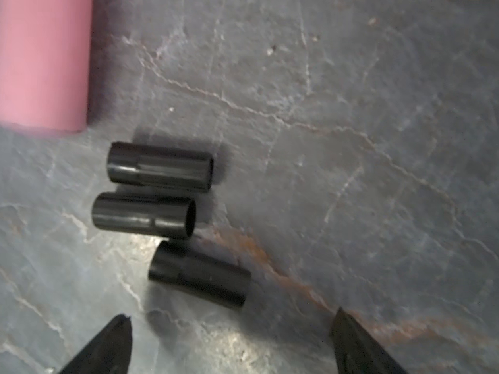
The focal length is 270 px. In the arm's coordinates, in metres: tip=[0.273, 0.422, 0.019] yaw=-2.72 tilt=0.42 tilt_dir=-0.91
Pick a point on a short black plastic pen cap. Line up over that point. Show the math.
Short black plastic pen cap: at (200, 274)
Where the gripper would land: (232, 323)
Offset right in the image ≈ -0.010 m
Offset up in the image ≈ 0.021 m
Image right, in the arm's axes = (cos(yaw), sin(yaw)) = (cos(-2.72), sin(-2.72)) = (-0.912, -0.409)
Image up, in the arm's axes = (-sin(yaw), cos(yaw)) = (0.409, -0.912)
Move = offset right × image right + offset up × image up = -0.010 × (-0.912, -0.409) + 0.021 × (0.409, -0.912) = (0.018, -0.015) m
Target = tip + move = (0.273, 0.422) + (0.018, -0.015) = (0.291, 0.407) m
Length of the move = √(0.018² + (-0.015)²) = 0.023 m
Lined up before the move (within 0.02 m)? 0.023 ≥ 0.02, so no
